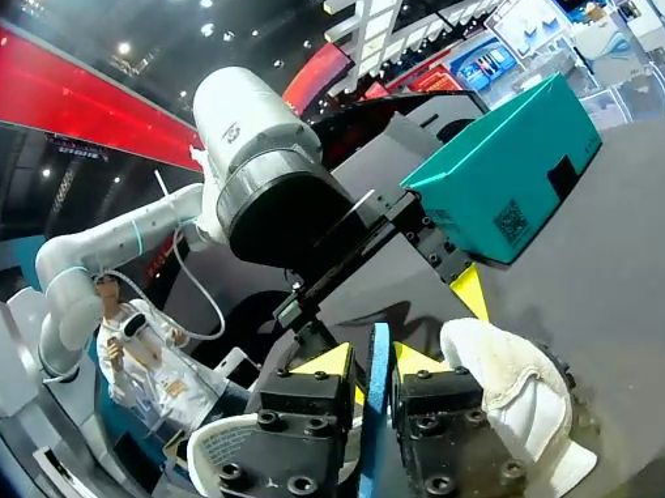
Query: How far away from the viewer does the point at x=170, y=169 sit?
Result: 606.3 centimeters.
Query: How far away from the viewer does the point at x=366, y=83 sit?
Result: 651.9 centimeters.
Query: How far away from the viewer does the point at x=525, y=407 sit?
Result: 7.3 centimeters.
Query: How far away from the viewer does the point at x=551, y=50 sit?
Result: 342.8 centimeters.
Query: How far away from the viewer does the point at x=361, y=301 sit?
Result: 64.9 centimeters.
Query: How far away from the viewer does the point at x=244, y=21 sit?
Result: 415.2 centimeters.
